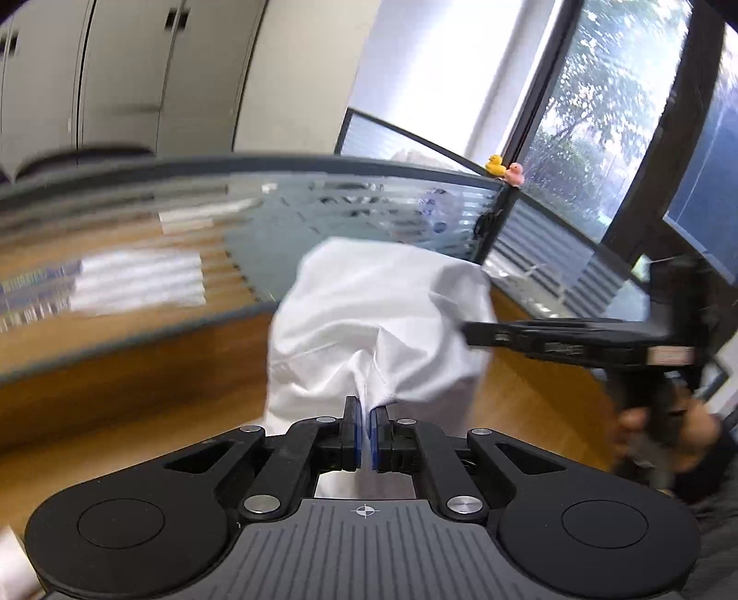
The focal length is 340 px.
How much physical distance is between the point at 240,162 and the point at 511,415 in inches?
23.88

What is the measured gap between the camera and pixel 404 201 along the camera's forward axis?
0.476m

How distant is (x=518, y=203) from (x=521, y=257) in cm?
10.9

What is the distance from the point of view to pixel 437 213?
544mm

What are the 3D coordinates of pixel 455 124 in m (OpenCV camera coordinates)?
(0.358, -0.788, 1.248)

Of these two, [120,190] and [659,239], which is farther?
[659,239]

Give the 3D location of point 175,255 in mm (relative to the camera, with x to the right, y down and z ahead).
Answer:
(-199, -59, 308)

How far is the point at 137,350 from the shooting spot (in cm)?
33.4

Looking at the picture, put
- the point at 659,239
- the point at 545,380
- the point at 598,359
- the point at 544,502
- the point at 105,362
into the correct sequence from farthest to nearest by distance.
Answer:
1. the point at 659,239
2. the point at 545,380
3. the point at 105,362
4. the point at 598,359
5. the point at 544,502

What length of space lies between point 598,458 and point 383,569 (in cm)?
75.7

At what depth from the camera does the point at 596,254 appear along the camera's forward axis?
1.716 ft

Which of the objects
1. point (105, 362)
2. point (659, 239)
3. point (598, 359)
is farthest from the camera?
point (659, 239)

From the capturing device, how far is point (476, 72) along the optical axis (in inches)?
43.95

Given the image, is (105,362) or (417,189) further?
(417,189)

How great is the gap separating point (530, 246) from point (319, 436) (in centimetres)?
64.8

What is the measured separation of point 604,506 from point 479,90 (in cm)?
155.0

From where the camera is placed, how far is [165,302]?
33.4 cm

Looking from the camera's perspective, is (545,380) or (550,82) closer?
(545,380)

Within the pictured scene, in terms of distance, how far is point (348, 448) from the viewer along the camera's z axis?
0.291ft

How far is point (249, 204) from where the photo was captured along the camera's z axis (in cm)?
32.5

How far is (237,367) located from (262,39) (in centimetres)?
158.8

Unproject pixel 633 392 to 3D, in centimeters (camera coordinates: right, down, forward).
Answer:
(19.1, 5.6, 19.0)

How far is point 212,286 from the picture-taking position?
0.364 meters
